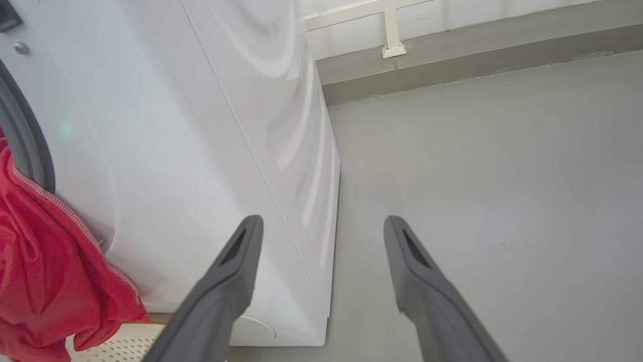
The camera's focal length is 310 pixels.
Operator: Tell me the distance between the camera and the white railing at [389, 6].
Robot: around 83.2 cm
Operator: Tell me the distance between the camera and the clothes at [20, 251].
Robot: around 24.5 cm
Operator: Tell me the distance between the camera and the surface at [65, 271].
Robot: around 26.4 cm
